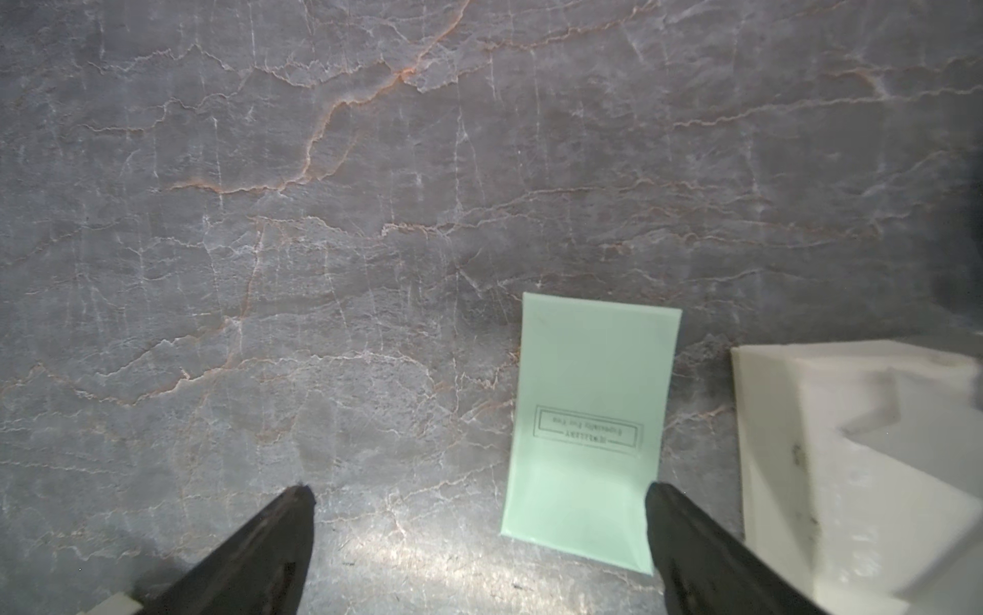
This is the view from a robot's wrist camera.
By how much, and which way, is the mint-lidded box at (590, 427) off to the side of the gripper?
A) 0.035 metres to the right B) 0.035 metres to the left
A)
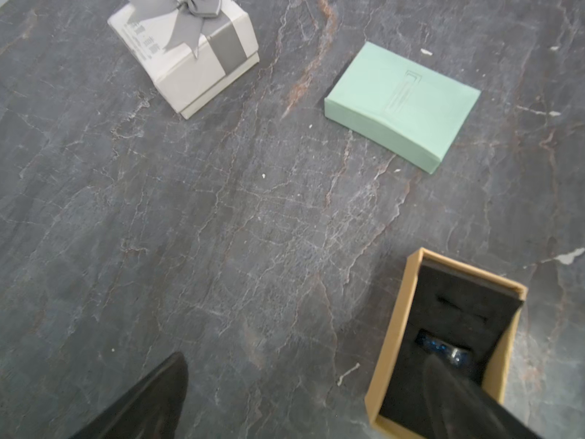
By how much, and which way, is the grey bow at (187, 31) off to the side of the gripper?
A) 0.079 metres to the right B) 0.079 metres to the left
B)
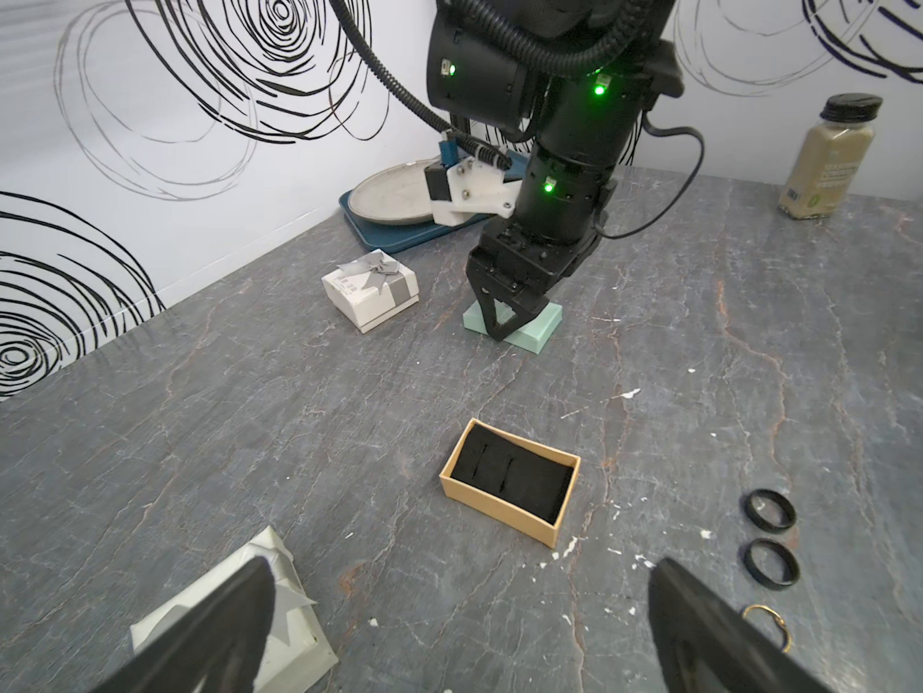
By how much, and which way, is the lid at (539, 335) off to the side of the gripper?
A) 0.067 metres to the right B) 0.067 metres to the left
A)
